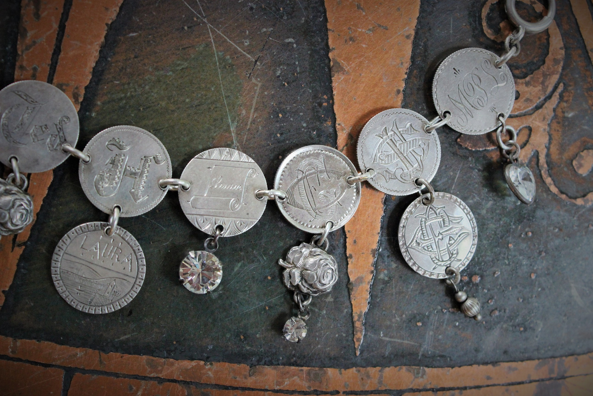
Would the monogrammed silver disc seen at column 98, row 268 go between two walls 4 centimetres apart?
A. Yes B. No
A
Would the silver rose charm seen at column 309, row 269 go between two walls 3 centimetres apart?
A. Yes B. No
A
